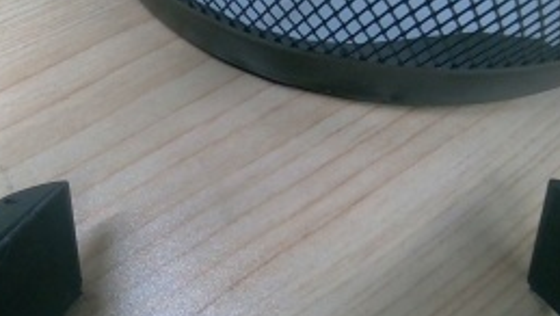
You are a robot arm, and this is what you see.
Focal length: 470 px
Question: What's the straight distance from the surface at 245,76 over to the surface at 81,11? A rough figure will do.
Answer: 6 centimetres.

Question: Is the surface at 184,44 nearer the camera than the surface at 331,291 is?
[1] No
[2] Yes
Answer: [1]

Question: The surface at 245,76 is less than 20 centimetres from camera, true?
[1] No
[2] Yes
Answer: [2]

